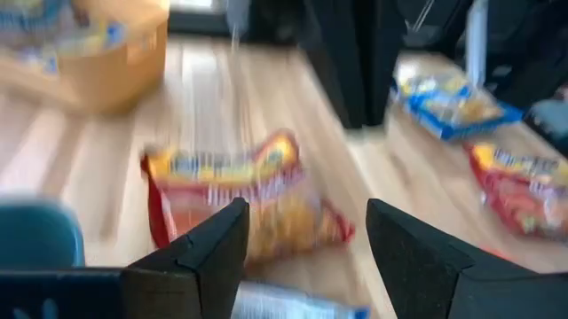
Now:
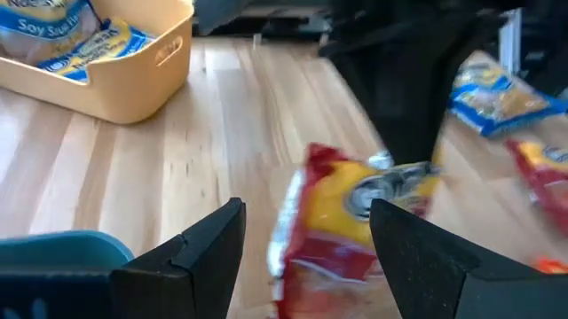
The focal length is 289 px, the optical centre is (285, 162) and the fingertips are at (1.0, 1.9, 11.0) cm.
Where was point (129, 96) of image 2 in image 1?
[99, 87]
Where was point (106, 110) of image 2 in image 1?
[75, 99]
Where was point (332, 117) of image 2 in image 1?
[301, 117]
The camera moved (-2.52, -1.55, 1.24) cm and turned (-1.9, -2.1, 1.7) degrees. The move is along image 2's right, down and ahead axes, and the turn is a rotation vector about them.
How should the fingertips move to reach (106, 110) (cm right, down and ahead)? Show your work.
Match in image 1: (75, 99)
Lens distortion: small
Without the rotation = (75, 99) rotated by (1.9, 2.1, -1.7) degrees = (87, 97)
Shift in x = 87 - 106 = -19 px
Pixels from centre = 87 - 285 = -198 px
Depth = (focal length · move right - pixels from centre · move ahead) / shift = (289 · (-2.52) - (-198) · 1.24) / (-19) = (-728.28 - (-245.52)) / (-19) = -482.76 / (-19) = 25.4 cm
Right of the camera ≈ -16.0 cm
Down from the camera ≈ -4.6 cm
Offset = (right, down, depth) - fingertips = (-16.0, -4.6, 25.4) - (1.0, 1.9, 11.0) = (-17.0, -6.5, 14.4) cm
Between the fingers? no
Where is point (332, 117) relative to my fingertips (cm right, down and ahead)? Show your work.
Match in image 1: (301, 117)
Lens distortion: small
Without the rotation = (301, 117) rotated by (1.9, 2.1, -1.7) degrees = (310, 106)
Shift in x = 310 - 332 = -22 px
Pixels from centre = 310 - 285 = 25 px
Depth = (focal length · move right - pixels from centre · move ahead) / shift = (289 · (-2.52) - 25 · 1.24) / (-22) = (-728.28 - 31) / (-22) = -759.28 / (-22) = 34.5 cm
Right of the camera = (x - centre x) · depth / focal length = (332 - 285) · 34.5 / 289 = 5.6 cm
Down from the camera = (y - centre y) · depth / focal length = (117 - 162) · 34.5 / 289 = -5.4 cm
Offset = (right, down, depth) - fingertips = (5.6, -5.4, 34.5) - (1.0, 1.9, 11.0) = (4.6, -7.3, 23.5) cm
Between the fingers? no
